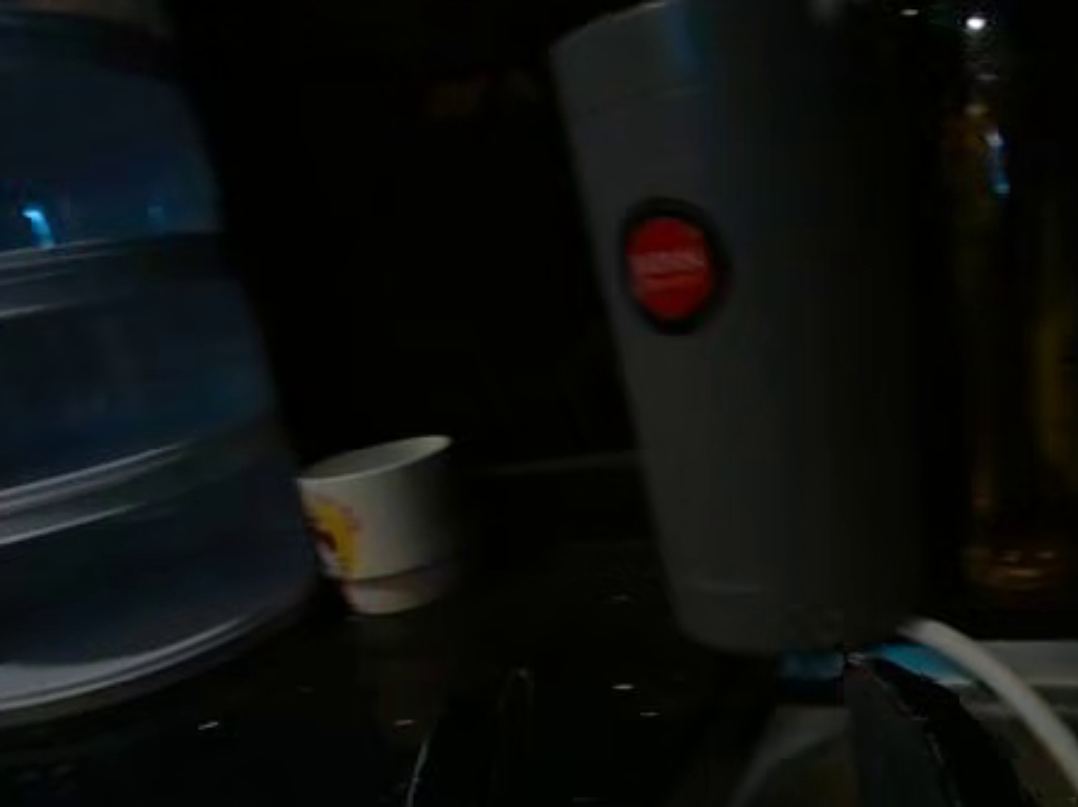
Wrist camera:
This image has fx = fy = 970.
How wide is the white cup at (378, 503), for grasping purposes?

~7.9 centimetres.

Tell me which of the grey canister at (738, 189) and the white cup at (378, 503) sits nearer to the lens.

The grey canister.

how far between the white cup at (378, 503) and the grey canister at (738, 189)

~27.3 centimetres.

